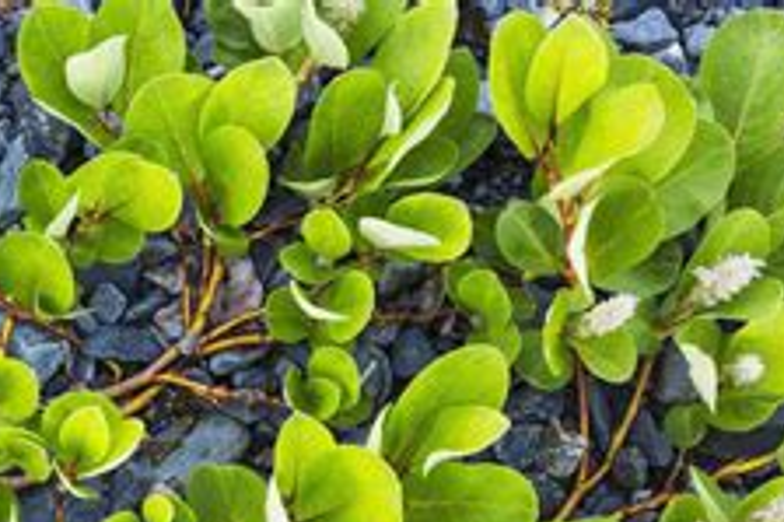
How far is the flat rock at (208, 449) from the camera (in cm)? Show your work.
Endpoints: (155, 469), (250, 436)
Real span: about 2.4 cm
Span in the image = sqrt((250 - 155)^2 + (469 - 436)^2) = 101 px
Focal length: about 2610 px
Depth = focal length * real span / span in the image = 2610 * 2.4 / 101 = 62.0 cm
